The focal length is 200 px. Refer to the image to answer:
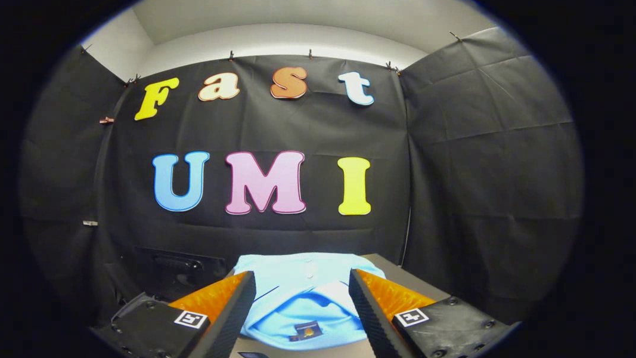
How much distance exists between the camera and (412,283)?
0.995 ft

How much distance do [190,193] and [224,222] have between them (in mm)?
228

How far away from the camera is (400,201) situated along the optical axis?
93.2 centimetres

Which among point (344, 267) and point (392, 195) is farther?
point (392, 195)

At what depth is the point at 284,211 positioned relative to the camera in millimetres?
827

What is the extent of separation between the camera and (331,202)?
86.4cm

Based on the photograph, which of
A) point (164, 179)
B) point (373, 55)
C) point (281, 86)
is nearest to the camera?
point (164, 179)

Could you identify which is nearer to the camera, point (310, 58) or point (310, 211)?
point (310, 211)

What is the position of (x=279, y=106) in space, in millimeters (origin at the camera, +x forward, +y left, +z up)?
(903, 184, 418)

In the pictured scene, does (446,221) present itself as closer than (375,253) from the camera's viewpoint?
Yes

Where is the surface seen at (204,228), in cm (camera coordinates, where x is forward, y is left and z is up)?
(74.3, 50.9, -24.8)

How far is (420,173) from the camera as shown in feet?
3.01

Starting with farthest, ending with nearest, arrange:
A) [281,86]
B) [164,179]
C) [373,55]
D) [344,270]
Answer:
[373,55], [281,86], [164,179], [344,270]

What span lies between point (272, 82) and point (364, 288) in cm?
109.6

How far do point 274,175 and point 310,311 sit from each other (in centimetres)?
69.7

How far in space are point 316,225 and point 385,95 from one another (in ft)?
3.08

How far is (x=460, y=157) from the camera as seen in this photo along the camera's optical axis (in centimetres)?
71.7

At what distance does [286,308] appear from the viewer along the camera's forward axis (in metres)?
0.22

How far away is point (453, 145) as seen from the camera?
75.3 centimetres

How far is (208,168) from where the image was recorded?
0.80 meters

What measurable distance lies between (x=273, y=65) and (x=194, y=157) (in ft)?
2.42

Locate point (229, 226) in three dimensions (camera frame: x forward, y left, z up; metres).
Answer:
(0.771, 0.386, -0.236)

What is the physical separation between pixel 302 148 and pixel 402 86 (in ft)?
2.78
